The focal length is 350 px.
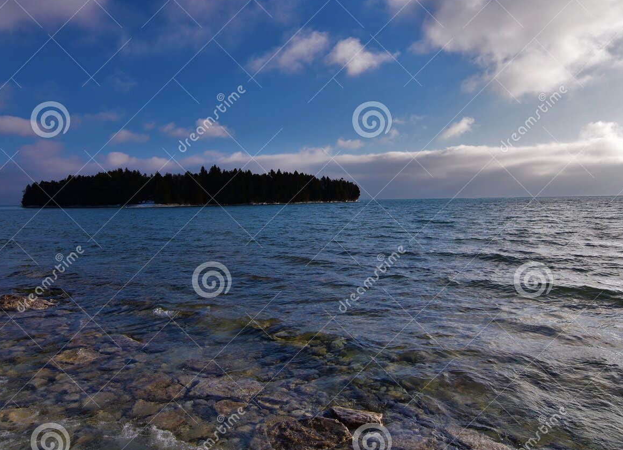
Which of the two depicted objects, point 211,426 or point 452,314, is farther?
point 452,314

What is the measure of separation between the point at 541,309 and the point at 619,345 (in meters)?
3.05

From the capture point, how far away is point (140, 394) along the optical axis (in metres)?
6.38

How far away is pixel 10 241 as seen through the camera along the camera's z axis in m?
33.5

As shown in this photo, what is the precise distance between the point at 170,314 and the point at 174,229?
4111cm

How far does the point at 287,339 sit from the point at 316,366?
5.76 ft

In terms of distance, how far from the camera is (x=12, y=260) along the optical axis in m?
22.4

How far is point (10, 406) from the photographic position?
5.75 meters

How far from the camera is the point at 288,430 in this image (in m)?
5.50

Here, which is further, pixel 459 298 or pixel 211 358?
pixel 459 298

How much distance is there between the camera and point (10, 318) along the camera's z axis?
10715 mm

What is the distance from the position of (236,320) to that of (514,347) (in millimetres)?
7790

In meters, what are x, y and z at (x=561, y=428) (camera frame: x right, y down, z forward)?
(4.06, 3.33, 6.14)

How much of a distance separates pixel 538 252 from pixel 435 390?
2266 centimetres

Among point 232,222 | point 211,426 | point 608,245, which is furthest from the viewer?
point 232,222

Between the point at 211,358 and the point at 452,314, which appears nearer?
the point at 211,358

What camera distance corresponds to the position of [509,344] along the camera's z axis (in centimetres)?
964

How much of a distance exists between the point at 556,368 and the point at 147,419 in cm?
861

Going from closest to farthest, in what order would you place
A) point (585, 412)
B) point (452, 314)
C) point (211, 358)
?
1. point (585, 412)
2. point (211, 358)
3. point (452, 314)

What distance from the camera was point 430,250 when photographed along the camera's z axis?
26238mm

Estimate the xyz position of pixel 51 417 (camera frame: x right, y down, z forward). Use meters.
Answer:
(-4.20, 3.10, 5.55)

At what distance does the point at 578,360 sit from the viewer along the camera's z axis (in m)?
8.85

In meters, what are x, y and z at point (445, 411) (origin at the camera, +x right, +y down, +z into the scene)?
(2.31, 3.25, 6.41)
